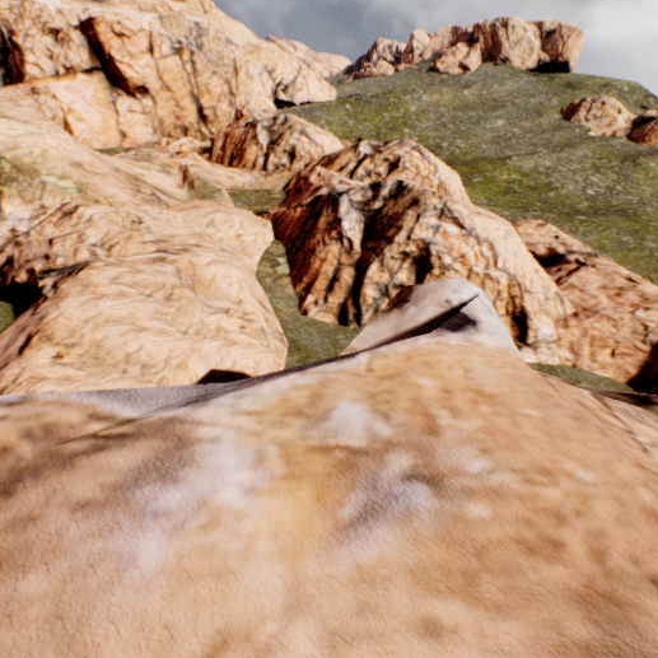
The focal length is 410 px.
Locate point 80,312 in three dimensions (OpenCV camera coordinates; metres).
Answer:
(-7.18, -0.51, 12.38)

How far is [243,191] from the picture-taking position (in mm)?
37623

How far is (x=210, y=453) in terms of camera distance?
3.24 meters

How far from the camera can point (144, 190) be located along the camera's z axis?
2759cm

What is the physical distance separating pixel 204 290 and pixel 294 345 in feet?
13.2

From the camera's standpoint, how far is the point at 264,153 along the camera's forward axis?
43.9m

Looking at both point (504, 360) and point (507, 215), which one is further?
point (507, 215)

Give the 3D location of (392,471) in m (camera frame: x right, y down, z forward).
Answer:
(0.49, 1.08, 3.11)

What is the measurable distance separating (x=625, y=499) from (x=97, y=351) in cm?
1209

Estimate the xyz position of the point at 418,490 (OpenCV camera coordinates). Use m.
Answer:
(0.65, 1.16, 2.94)

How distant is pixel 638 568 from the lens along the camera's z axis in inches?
100

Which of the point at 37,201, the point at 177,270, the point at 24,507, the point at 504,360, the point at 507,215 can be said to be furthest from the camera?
the point at 507,215

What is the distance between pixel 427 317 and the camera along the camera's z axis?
711 centimetres

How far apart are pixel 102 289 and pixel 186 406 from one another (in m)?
11.5

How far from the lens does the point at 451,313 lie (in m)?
7.31

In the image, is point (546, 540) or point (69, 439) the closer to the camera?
point (546, 540)

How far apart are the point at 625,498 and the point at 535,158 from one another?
215ft

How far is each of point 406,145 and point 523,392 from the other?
32886 mm

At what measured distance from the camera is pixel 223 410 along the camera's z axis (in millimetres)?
3741

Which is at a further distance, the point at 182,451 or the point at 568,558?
the point at 182,451

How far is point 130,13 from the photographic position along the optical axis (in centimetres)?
5074

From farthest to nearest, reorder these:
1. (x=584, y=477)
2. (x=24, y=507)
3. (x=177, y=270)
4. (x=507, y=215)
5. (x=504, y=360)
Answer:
(x=507, y=215)
(x=177, y=270)
(x=504, y=360)
(x=584, y=477)
(x=24, y=507)

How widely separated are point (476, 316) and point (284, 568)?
528cm
